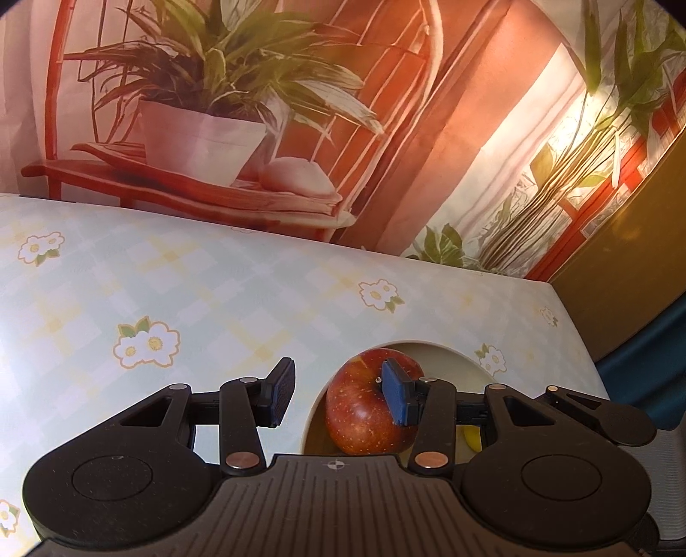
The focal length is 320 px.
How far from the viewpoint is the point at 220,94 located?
25.5 centimetres

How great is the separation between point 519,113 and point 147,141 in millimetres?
441

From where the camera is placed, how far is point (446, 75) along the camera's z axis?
0.875ft

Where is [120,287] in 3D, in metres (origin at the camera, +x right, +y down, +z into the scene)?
(-0.157, 0.001, 0.193)

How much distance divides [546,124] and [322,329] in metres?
0.394

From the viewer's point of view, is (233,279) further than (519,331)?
No

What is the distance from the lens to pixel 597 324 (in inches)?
22.94

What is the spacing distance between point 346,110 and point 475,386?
0.939ft

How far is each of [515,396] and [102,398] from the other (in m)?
0.206

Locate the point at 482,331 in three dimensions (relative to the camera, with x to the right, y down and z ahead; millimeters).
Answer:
(157, 50, 319)

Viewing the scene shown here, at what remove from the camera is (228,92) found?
0.838 ft

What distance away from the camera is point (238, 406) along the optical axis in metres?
0.081

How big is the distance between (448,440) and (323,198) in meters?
0.347

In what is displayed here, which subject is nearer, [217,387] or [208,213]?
[217,387]

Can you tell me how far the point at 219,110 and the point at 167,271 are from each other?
0.561ft

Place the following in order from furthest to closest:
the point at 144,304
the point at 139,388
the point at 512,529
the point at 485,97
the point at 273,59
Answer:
the point at 485,97, the point at 273,59, the point at 144,304, the point at 139,388, the point at 512,529

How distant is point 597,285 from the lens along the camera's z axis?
1.787 ft

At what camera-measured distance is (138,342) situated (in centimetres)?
17.6

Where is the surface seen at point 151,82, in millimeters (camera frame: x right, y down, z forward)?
(-183, -200, 228)

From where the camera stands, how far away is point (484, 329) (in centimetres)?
32.4

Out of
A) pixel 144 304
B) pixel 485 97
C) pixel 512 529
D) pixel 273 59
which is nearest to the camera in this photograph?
pixel 512 529

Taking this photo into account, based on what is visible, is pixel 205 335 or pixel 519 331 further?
pixel 519 331

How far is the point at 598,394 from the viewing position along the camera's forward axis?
13.50 inches
